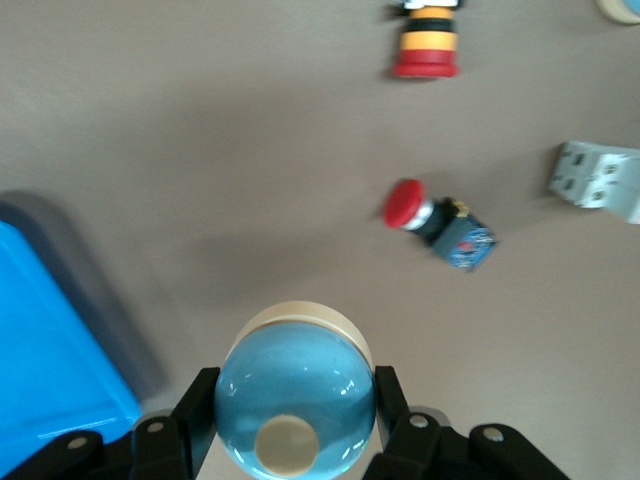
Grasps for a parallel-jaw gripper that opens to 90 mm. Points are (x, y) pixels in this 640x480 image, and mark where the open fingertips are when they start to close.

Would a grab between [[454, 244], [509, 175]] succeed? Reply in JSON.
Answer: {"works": false, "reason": "finger_hits_object"}

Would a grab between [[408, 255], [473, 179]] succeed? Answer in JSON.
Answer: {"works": true}

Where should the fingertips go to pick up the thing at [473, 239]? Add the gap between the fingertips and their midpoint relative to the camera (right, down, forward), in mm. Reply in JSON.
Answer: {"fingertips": [[412, 248], [464, 185]], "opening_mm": 60, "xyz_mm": [87, -18, 291]}

